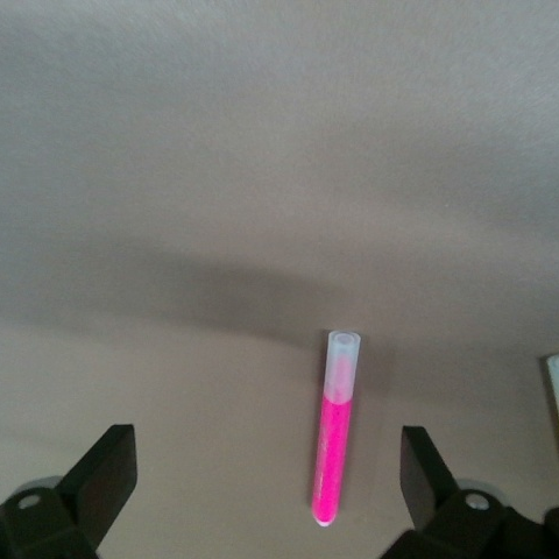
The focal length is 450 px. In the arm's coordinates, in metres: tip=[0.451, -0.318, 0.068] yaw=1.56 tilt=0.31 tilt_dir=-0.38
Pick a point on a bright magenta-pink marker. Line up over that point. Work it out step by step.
Bright magenta-pink marker: at (344, 344)
Going straight down, the gripper lands at: (291, 360)
Gap right in the image ≈ 0.026 m
Gap up in the image ≈ 0.013 m
Image right, in the arm's axes = (cos(yaw), sin(yaw)) = (cos(1.56), sin(1.56)) = (0.011, 1.000)
Image up, in the arm's axes = (-sin(yaw), cos(yaw)) = (-1.000, 0.011)
Move = gap right × image right + gap up × image up = 0.026 × (0.011, 1.000) + 0.013 × (-1.000, 0.011) = (-0.013, 0.026) m
Target = tip + move = (0.451, -0.318) + (-0.013, 0.026) = (0.438, -0.292) m
Length of the move = √((-0.013)² + 0.026²) = 0.029 m
Lined up before moving (within 0.02 m)? 0.029 ≥ 0.02, so no
